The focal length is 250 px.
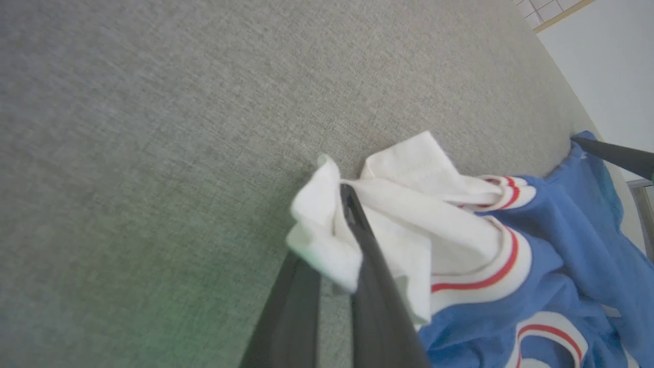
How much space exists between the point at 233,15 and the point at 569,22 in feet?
4.023

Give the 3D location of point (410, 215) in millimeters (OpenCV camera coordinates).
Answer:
(34, 17, 101)

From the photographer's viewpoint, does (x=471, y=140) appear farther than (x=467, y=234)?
Yes

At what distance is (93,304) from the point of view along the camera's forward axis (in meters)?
0.072

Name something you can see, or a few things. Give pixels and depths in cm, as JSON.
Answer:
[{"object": "white sleeve", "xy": [409, 205], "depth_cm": 10.1}]

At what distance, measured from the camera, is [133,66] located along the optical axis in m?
0.082

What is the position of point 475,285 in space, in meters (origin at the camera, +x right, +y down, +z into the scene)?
(0.064, 0.048, 0.104)

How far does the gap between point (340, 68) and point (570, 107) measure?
0.313 m

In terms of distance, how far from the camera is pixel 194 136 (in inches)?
3.47

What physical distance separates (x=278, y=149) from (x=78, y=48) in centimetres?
7.2

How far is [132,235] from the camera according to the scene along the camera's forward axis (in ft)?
0.255

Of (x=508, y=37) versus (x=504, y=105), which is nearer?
(x=504, y=105)

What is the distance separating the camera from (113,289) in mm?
75

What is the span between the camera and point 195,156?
0.287 feet

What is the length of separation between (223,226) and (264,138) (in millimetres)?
37

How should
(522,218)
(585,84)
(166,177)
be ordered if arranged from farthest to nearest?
(585,84)
(522,218)
(166,177)

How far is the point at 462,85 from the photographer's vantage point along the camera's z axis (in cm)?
16.2

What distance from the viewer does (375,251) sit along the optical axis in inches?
2.76
